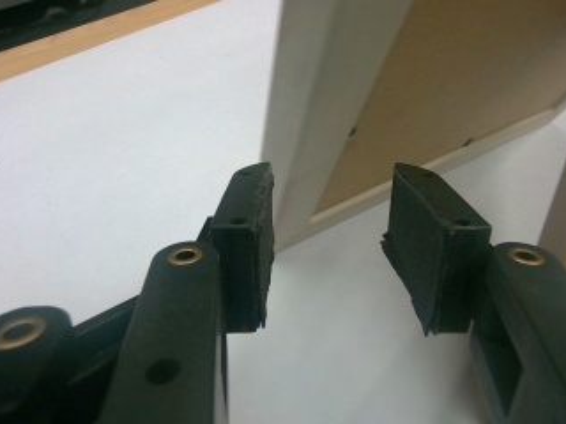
The surface at (103, 218) is at a depth of 23.3 cm.
The depth offset of the surface at (306, 354) relative to the surface at (253, 267) is 9.5 cm.
The camera is separated from the surface at (69, 174) by 25.6 cm.
The z-distance from the camera to the surface at (2, 57) is 37.2 cm.
Going straight from the surface at (253, 267) to the surface at (2, 57) covers 41.3 cm.
The estimated distance from the surface at (198, 193) to the surface at (149, 260) is 5.3 cm.
In camera coordinates, the surface at (198, 193) has a depth of 24.4 cm.
